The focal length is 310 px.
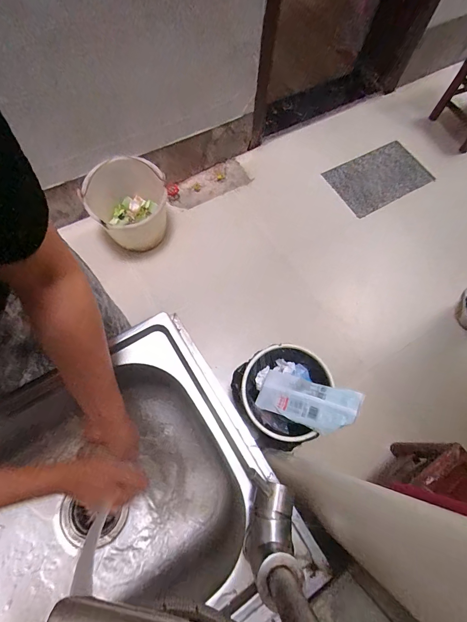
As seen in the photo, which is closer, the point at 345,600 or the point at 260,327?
the point at 345,600

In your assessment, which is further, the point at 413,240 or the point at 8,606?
the point at 413,240

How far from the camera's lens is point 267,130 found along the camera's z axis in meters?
1.542

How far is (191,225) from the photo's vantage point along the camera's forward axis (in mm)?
1398

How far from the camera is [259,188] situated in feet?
4.655

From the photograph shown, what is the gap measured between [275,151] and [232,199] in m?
0.304

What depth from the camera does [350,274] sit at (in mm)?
1398

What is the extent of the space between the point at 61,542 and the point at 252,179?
4.530 ft

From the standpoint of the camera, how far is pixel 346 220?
1.402 metres

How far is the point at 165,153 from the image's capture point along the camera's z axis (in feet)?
4.242

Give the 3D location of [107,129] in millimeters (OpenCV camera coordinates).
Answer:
(-462, -665, 1149)

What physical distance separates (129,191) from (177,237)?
0.869 feet

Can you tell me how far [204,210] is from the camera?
4.633 feet

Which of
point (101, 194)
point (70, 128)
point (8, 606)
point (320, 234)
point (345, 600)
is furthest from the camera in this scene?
point (320, 234)

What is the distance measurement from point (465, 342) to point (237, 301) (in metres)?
0.901

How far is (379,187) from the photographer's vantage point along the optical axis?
1.429 meters

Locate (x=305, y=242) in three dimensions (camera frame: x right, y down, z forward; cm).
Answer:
(32.6, -31.3, 142.6)

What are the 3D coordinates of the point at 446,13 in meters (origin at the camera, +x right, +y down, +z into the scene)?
(0.957, -1.339, 1.406)

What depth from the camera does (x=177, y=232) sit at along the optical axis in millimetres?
1389

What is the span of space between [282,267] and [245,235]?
22.4 centimetres

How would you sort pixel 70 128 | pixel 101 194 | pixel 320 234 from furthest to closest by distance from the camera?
pixel 320 234 → pixel 101 194 → pixel 70 128

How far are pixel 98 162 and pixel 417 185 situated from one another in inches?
53.80
